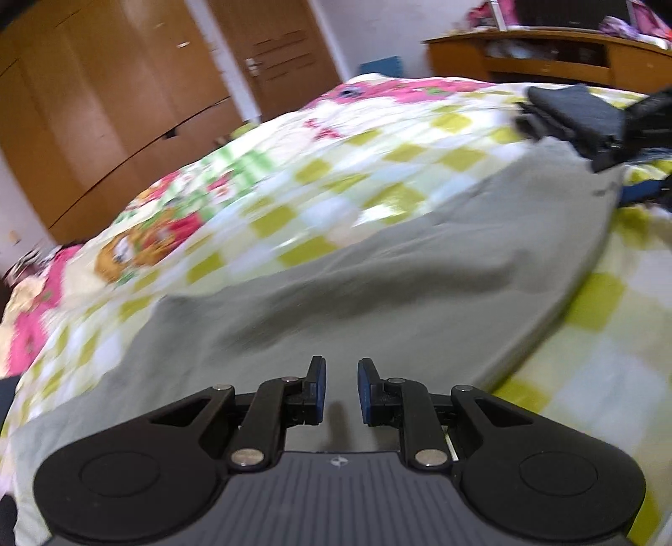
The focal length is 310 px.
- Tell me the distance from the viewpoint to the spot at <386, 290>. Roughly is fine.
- 18 cm from the camera.
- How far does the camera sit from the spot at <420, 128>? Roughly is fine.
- It's 46 cm away.
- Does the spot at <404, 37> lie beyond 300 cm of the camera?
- No.
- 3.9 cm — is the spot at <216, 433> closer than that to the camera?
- No.
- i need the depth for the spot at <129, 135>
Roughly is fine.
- I'd say 154 cm.
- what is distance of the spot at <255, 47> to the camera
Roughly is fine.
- Approximately 204 cm.
